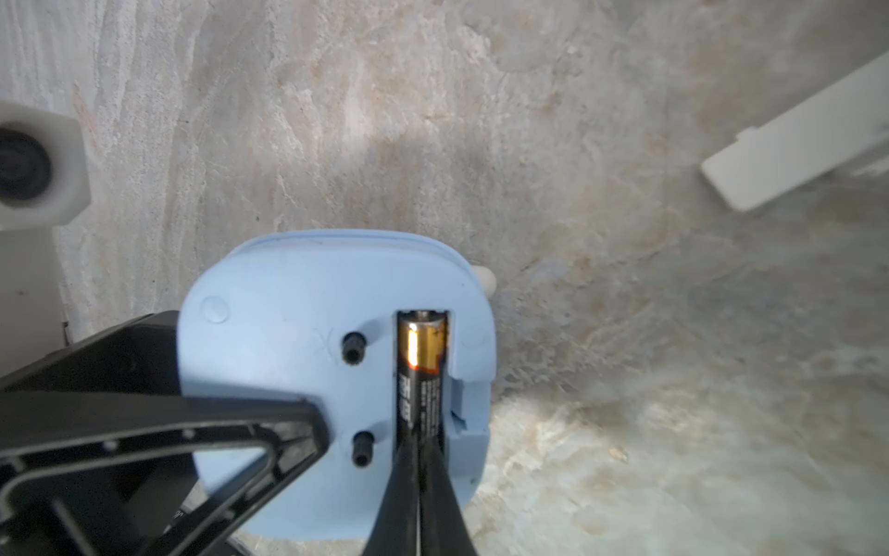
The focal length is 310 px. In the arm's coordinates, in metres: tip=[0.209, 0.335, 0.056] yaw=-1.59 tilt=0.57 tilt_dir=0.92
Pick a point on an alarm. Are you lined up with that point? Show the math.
Alarm: at (298, 365)
Where the gripper would land: (472, 393)
Gap right in the image ≈ -0.028 m
Gap up in the image ≈ 0.029 m
Image right, in the arm's axes = (cos(yaw), sin(yaw)) = (cos(-1.59), sin(-1.59)) = (-0.019, -1.000)
Image up, in the arm's axes = (-sin(yaw), cos(yaw)) = (1.000, -0.019)
Move = gap right * image right + gap up * image up = -0.028 * (-0.019, -1.000) + 0.029 * (1.000, -0.019) = (0.030, 0.027) m
Target = tip + move = (0.209, 0.335) + (0.030, 0.027) = (0.239, 0.362) m
Distance to move = sqrt(0.030^2 + 0.027^2) = 0.040 m
Lined up (within 0.02 m)? 0.040 >= 0.02, so no
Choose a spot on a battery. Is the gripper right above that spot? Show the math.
Battery: at (420, 380)
Where the gripper would land: (472, 393)
Gap right in the image ≈ 0.000 m
Gap up in the image ≈ 0.025 m
Image right, in the arm's axes = (cos(yaw), sin(yaw)) = (cos(-1.59), sin(-1.59)) = (-0.019, -1.000)
Image up, in the arm's axes = (-sin(yaw), cos(yaw)) = (1.000, -0.019)
Move = gap right * image right + gap up * image up = 0.000 * (-0.019, -1.000) + 0.025 * (1.000, -0.019) = (0.025, 0.000) m
Target = tip + move = (0.209, 0.335) + (0.025, 0.000) = (0.234, 0.335) m
Distance to move = sqrt(0.025^2 + 0.000^2) = 0.025 m
Lined up (within 0.02 m)? 0.025 >= 0.02, so no
